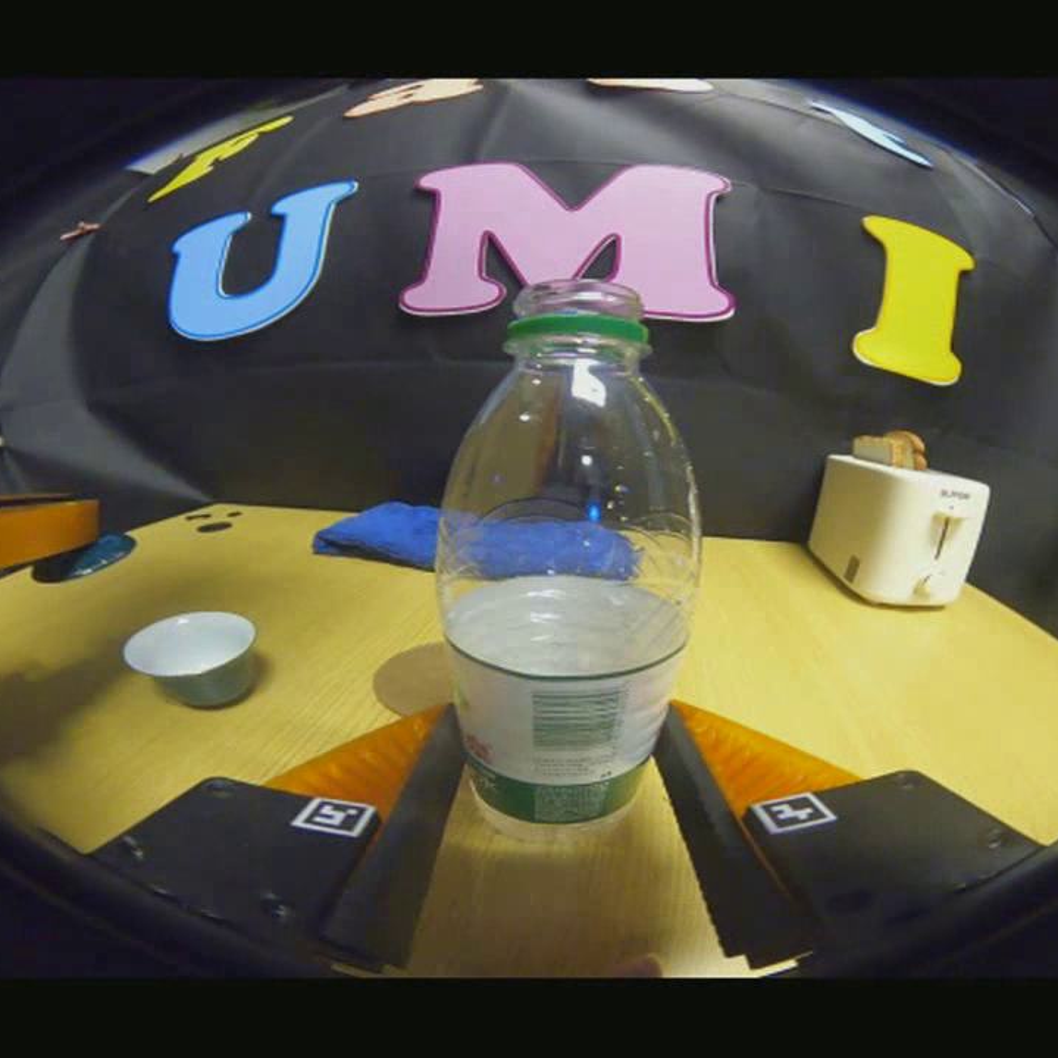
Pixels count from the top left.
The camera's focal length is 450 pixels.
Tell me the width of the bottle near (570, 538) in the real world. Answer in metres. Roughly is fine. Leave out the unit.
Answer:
0.06
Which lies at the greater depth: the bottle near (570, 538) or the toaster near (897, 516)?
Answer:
toaster
